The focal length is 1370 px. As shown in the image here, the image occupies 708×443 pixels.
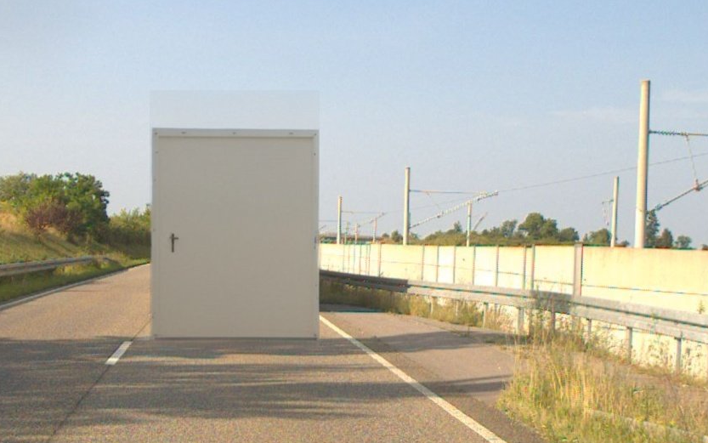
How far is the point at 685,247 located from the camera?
33.8 meters

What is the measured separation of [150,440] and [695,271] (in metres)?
25.1

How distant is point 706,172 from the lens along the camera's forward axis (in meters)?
39.6

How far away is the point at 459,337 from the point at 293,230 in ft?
32.5

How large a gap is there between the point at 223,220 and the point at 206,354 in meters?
12.3

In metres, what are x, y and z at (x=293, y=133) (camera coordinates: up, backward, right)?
(1.85, -30.36, -1.35)

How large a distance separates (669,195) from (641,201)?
864 mm

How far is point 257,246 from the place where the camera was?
3016cm

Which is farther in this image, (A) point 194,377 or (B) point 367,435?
(A) point 194,377

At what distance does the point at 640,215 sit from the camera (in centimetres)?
3924

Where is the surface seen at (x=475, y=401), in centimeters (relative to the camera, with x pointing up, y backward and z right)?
(-163, -1311, 115)

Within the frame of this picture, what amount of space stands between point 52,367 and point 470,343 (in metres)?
6.46

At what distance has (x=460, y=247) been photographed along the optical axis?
2588 inches

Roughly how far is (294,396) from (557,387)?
258 centimetres

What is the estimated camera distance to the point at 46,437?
10.3m

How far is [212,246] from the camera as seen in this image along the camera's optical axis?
3000cm

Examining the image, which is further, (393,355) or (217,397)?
(393,355)

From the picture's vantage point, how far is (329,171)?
30.3m

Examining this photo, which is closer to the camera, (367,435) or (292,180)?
(367,435)

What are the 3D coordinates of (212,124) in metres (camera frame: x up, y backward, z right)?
(2.04, -30.14, -3.14)

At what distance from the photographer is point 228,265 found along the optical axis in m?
33.6

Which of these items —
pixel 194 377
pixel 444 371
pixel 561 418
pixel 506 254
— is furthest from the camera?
pixel 506 254

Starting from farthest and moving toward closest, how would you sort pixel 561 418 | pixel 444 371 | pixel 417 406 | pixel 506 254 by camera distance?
pixel 506 254 → pixel 444 371 → pixel 417 406 → pixel 561 418
